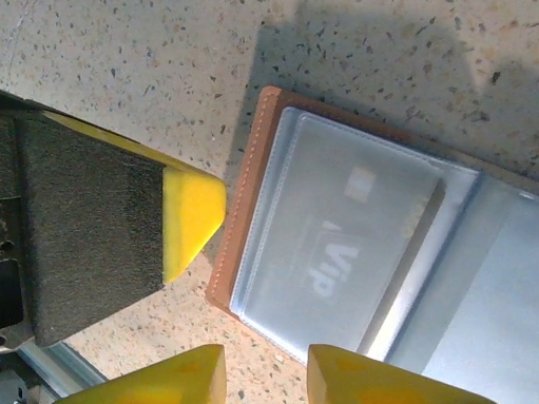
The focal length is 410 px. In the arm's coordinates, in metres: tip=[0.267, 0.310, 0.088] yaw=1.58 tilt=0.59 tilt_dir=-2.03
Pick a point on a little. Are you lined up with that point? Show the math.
Little: pixel (327, 239)
Where the gripper would land: (360, 275)
Gap right in the picture ≈ -0.013 m
Gap up in the picture ≈ 0.011 m
Picture right, in the arm's axes = (cos(yaw), sin(yaw)) = (cos(1.58), sin(1.58)) = (-0.009, 1.000)
Picture up, in the arm's axes = (-sin(yaw), cos(yaw)) = (-1.000, -0.009)
Move = gap right · picture right + gap up · picture up = -0.013 · (-0.009, 1.000) + 0.011 · (-1.000, -0.009) = (-0.011, -0.013) m
Goal = tip + move = (0.267, 0.310) + (-0.011, -0.013) = (0.256, 0.297) m
Length of the move = √((-0.011)² + (-0.013)²) = 0.017 m
Lined up (within 0.02 m)? 0.017 < 0.02, so yes
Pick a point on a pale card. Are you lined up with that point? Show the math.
Pale card: pixel (364, 239)
Where the gripper would land: (360, 275)
Gap right in the picture ≈ 0.001 m
Gap up in the picture ≈ 0.013 m
Picture right, in the arm's axes = (cos(yaw), sin(yaw)) = (cos(1.58), sin(1.58)) = (-0.009, 1.000)
Picture up, in the arm's axes = (-sin(yaw), cos(yaw)) = (-1.000, -0.009)
Move = gap right · picture right + gap up · picture up = 0.001 · (-0.009, 1.000) + 0.013 · (-1.000, -0.009) = (-0.013, 0.001) m
Goal = tip + move = (0.267, 0.310) + (-0.013, 0.001) = (0.254, 0.311) m
Length of the move = √((-0.013)² + 0.001²) = 0.013 m
Lined up (within 0.02 m)? 0.013 < 0.02, so yes
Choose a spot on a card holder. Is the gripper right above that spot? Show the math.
Card holder: pixel (512, 303)
Where the gripper would land: (360, 275)
Gap right in the picture ≈ 0.047 m
Gap up in the picture ≈ -0.001 m
Picture right, in the arm's axes = (cos(yaw), sin(yaw)) = (cos(1.58), sin(1.58)) = (-0.009, 1.000)
Picture up, in the arm's axes = (-sin(yaw), cos(yaw)) = (-1.000, -0.009)
Move = gap right · picture right + gap up · picture up = 0.047 · (-0.009, 1.000) + (-0.001) · (-1.000, -0.009) = (0.001, 0.047) m
Goal = tip + move = (0.267, 0.310) + (0.001, 0.047) = (0.268, 0.357) m
Length of the move = √(0.001² + 0.047²) = 0.047 m
Lined up (within 0.02 m)? 0.047 ≥ 0.02, so no
